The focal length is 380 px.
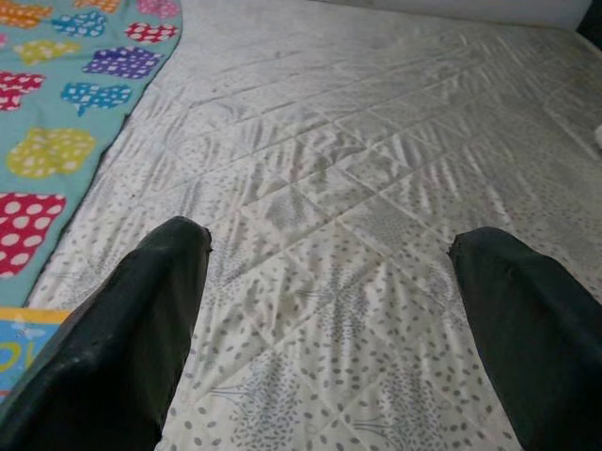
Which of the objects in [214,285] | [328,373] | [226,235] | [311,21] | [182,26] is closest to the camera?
[328,373]

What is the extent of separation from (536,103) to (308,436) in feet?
2.965

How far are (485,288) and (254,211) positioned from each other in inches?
19.02

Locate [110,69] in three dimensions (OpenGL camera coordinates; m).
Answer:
(-0.400, 0.326, -0.801)

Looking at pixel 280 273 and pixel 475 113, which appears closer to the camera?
pixel 280 273

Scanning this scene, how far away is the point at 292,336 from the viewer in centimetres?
43.1

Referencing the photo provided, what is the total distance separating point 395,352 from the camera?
42.9 cm

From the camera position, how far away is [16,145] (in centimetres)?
60.9

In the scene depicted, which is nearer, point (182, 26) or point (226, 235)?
point (226, 235)

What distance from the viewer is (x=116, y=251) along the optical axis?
488mm

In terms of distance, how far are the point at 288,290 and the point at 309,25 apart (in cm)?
88.4

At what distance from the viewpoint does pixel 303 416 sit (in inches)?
14.78

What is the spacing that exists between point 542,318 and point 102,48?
1.013 m

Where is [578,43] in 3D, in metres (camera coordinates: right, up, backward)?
(0.842, 0.556, -1.178)

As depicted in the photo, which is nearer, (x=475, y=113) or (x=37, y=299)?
(x=37, y=299)

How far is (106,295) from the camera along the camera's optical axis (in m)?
0.066

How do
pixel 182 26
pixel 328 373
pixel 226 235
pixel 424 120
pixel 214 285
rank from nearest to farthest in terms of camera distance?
pixel 328 373 → pixel 214 285 → pixel 226 235 → pixel 424 120 → pixel 182 26

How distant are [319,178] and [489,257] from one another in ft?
1.785

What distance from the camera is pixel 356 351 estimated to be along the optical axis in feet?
1.395

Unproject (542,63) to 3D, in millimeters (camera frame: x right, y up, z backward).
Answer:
(664, 449, -1064)

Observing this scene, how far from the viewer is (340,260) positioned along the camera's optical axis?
1.677ft

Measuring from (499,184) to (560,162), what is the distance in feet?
0.605

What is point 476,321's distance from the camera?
93 mm
